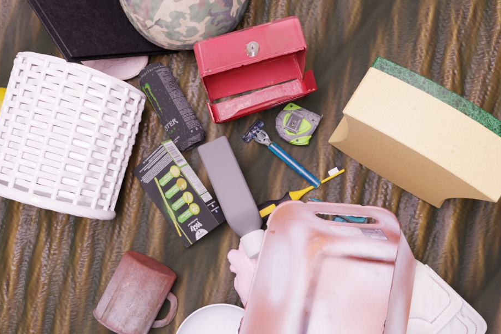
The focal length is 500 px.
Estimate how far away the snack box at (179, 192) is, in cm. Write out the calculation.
Edges: (150, 153), (208, 233)
Actual span: about 15.0 cm
Span in pixels = sqrt((208 - 150)^2 + (233 - 153)^2) = 99 px
Distance = focal length * actual span / span in pixels = 500 * 15.0 / 99 = 75.8 cm
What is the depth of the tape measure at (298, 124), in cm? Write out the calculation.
Edges: (277, 116), (313, 133)
Actual span: about 6.2 cm
Span in pixels = sqrt((313 - 277)^2 + (133 - 116)^2) = 40 px
Distance = focal length * actual span / span in pixels = 500 * 6.2 / 40 = 77.5 cm
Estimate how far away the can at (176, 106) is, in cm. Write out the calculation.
Edges: (147, 65), (194, 147)
Actual span: about 14.6 cm
Span in pixels = sqrt((194 - 147)^2 + (147 - 65)^2) = 95 px
Distance = focal length * actual span / span in pixels = 500 * 14.6 / 95 = 76.8 cm
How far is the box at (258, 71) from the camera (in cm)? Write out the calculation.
Edges: (199, 74), (306, 44)
Actual span: about 16.3 cm
Span in pixels = sqrt((306 - 199)^2 + (74 - 44)^2) = 111 px
Distance = focal length * actual span / span in pixels = 500 * 16.3 / 111 = 73.4 cm
